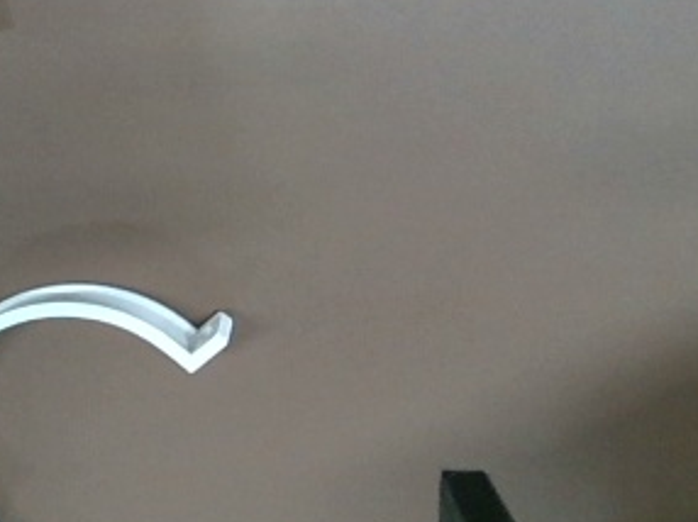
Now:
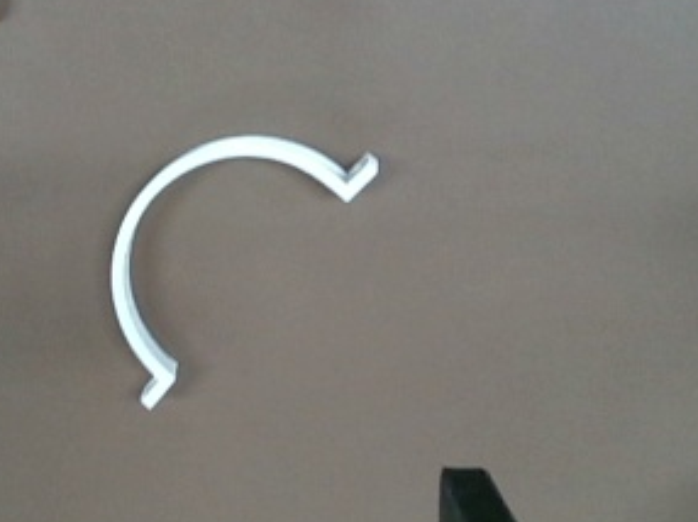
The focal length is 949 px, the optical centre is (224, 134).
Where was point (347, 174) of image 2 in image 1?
[196, 338]
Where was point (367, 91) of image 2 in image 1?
[224, 239]
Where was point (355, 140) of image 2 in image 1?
[208, 294]
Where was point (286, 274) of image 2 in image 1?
[125, 437]
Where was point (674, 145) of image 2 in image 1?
[585, 315]
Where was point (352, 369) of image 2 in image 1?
out of view
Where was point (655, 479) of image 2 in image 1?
out of view
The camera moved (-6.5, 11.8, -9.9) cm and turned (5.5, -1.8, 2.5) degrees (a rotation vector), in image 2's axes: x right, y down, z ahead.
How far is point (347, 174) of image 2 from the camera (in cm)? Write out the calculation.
In image 1: (196, 338)
Lens distortion: small
Without the rotation = (196, 338) rotated by (-5.5, 1.8, -2.5) degrees = (237, 436)
Shift in y = 436 - 174 = 262 px
Pixels from centre = 436 - 134 = 302 px
Depth = (focal length * move down - pixels from centre * move ahead) / shift = (949 * 11.8 - 302 * (-9.9)) / 262 = (11198.2 - (-2989.8)) / 262 = 14188 / 262 = 54.2 cm
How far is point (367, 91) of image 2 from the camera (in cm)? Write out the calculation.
In image 1: (224, 239)
Lens distortion: small
Without the rotation = (224, 239) rotated by (-5.5, 1.8, -2.5) degrees = (261, 332)
Shift in y = 332 - 91 = 241 px
Pixels from centre = 332 - 134 = 198 px
Depth = (focal length * move down - pixels from centre * move ahead) / shift = (949 * 11.8 - 198 * (-9.9)) / 241 = (11198.2 - (-1960.2)) / 241 = 13158.4 / 241 = 54.6 cm
